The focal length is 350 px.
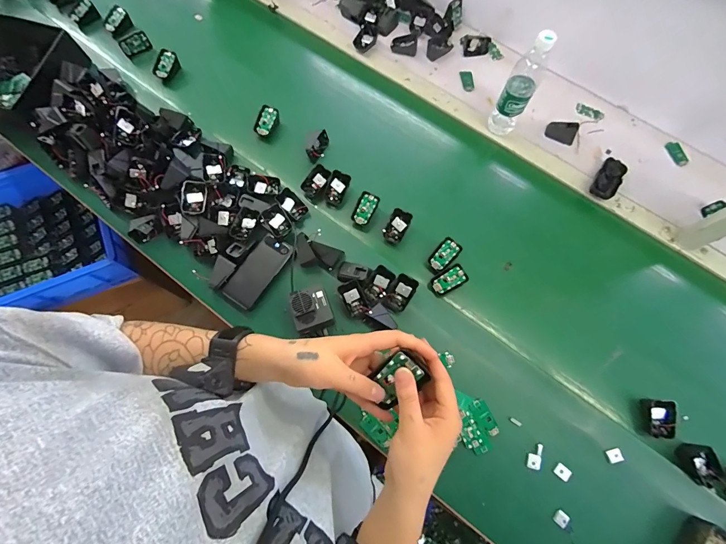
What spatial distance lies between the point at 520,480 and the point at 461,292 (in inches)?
13.87

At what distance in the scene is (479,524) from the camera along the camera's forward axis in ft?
1.97

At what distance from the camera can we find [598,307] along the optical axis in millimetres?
728

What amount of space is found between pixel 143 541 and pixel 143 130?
2.713 ft

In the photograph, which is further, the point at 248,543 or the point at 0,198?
the point at 0,198

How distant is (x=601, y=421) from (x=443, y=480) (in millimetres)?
314

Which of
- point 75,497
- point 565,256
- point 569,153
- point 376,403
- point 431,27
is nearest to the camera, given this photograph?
point 75,497

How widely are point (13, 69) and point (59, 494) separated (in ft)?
3.84

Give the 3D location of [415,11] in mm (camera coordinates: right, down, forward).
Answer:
(144, -709, 958)

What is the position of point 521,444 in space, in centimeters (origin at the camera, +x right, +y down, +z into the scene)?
(28.4, 31.0, 63.2)

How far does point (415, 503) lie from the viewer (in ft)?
1.05

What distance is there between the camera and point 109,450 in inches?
8.19

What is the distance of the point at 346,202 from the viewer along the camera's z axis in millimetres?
784

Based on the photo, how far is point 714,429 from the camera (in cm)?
68.3

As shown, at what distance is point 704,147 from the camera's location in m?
0.84

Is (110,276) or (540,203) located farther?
(110,276)

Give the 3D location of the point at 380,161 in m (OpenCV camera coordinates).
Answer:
(0.040, -0.259, 0.829)

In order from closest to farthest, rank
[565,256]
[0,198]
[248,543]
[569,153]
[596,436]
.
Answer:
[248,543]
[596,436]
[565,256]
[569,153]
[0,198]

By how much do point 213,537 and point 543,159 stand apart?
0.92 meters

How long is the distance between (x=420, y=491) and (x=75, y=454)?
0.26 m

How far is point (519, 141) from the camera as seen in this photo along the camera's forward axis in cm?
84.9

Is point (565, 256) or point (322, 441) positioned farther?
point (565, 256)

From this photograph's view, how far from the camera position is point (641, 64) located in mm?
856
